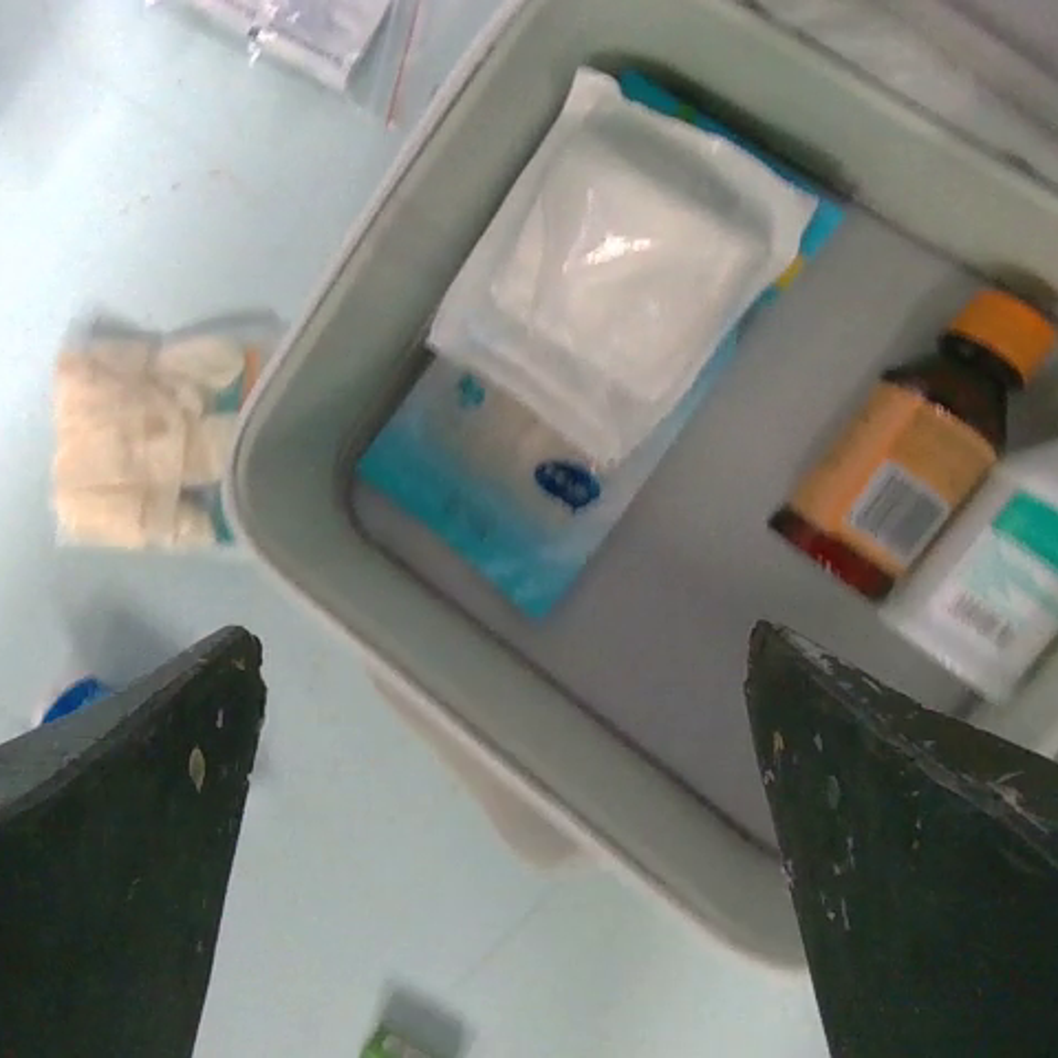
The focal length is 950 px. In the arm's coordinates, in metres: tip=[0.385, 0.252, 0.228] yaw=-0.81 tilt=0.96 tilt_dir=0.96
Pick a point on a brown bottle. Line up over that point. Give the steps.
Brown bottle: at (898, 474)
Going straight down, the gripper lands at: (652, 604)
Error right in the picture ~ 0.079 m
Error up in the picture ~ 0.041 m
Picture right, in the arm's axes = (cos(yaw), sin(yaw)) = (cos(-0.81), sin(-0.81)) = (0.689, -0.724)
Picture up, in the arm's axes = (-sin(yaw), cos(yaw)) = (0.724, 0.689)
Move = error right * picture right + error up * picture up = 0.079 * (0.689, -0.724) + 0.041 * (0.724, 0.689) = (0.084, -0.029) m
Target = tip + move = (0.385, 0.252) + (0.084, -0.029) = (0.469, 0.223) m
Distance to move = sqrt(0.084**2 + (-0.029)**2) = 0.089 m
Already lined up (within 0.02 m)? 0.089 >= 0.02, so no
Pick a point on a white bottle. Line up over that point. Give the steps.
White bottle: at (1021, 563)
Going straight down, the gripper lands at: (652, 604)
Error right in the picture ~ 0.113 m
Error up in the picture ~ 0.014 m
Picture right, in the arm's axes = (cos(yaw), sin(yaw)) = (cos(-0.81), sin(-0.81)) = (0.689, -0.724)
Picture up, in the arm's axes = (-sin(yaw), cos(yaw)) = (0.724, 0.689)
Move = error right * picture right + error up * picture up = 0.113 * (0.689, -0.724) + 0.014 * (0.724, 0.689) = (0.088, -0.072) m
Target = tip + move = (0.385, 0.252) + (0.088, -0.072) = (0.473, 0.180) m
Distance to move = sqrt(0.088**2 + (-0.072)**2) = 0.114 m
Already lined up (within 0.02 m)? 0.114 >= 0.02, so no
